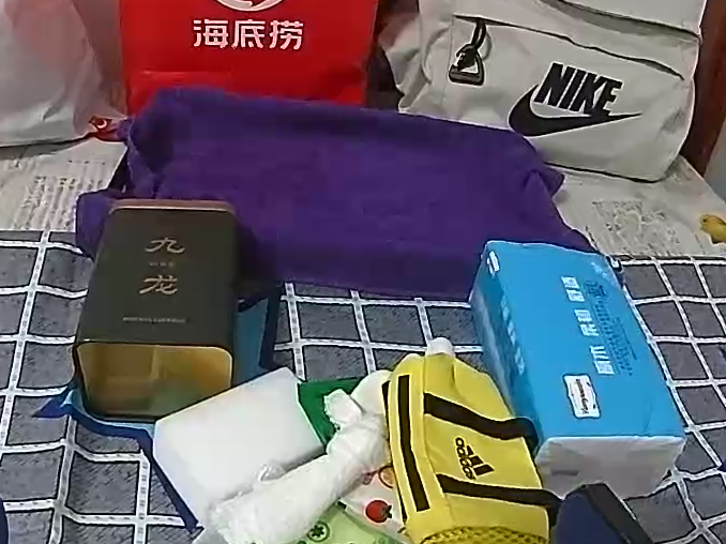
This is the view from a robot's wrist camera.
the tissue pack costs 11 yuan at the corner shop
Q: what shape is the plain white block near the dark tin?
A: rectangular, like a flat block
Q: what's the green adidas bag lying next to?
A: the adidas bag is actually yellow
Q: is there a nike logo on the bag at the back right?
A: yes, there is
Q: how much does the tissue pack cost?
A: the tissue pack costs 11 yuan.
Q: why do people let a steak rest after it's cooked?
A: so it keeps its juices
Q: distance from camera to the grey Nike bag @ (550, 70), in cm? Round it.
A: About 55 centimeters.
